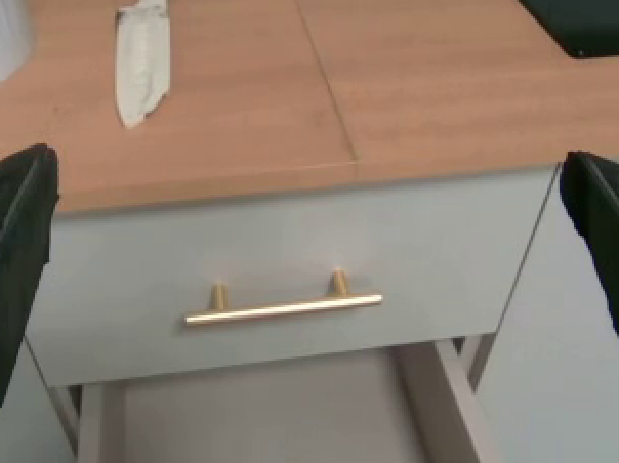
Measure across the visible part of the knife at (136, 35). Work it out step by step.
Physical size ≈ 3.6 cm
Endpoints: (115, 35), (171, 35)
Size in pixels = 171 - 115 = 56 px
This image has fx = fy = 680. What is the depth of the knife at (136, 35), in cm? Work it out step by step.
Depth = focal length × physical size / size in pixels = 680 × 3.6 / 56 = 43.7 cm
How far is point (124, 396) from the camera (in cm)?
61.2
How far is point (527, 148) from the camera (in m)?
0.37
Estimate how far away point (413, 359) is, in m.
0.59
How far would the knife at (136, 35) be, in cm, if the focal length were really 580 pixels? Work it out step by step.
Depth = focal length × physical size / size in pixels = 580 × 3.6 / 56 = 37.3 cm
